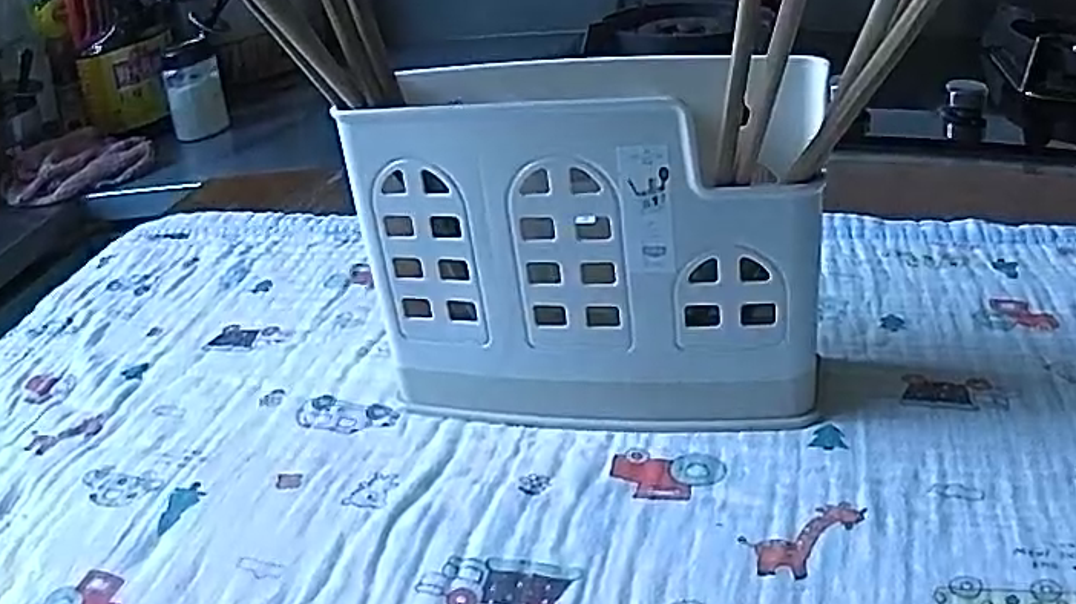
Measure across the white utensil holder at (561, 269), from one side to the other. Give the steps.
Actual span: about 15.6 cm
Edges: (576, 58), (584, 426)
Span in pixels = sqrt((584 - 576)^2 + (426 - 58)^2) = 368 px
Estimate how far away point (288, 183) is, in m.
0.70
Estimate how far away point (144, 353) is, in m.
0.48
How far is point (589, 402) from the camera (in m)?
0.39
